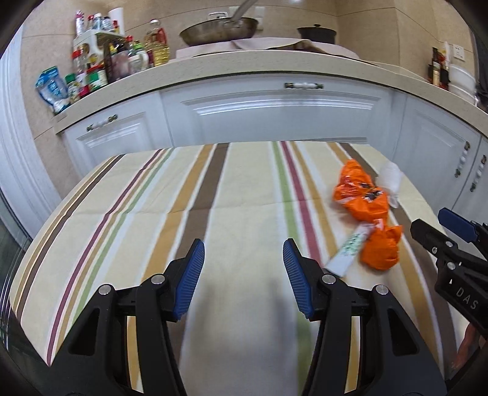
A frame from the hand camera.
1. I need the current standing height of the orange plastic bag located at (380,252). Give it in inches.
1.5
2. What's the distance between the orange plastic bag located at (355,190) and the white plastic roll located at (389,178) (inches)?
3.2
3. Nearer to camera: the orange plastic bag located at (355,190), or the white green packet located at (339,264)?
white green packet
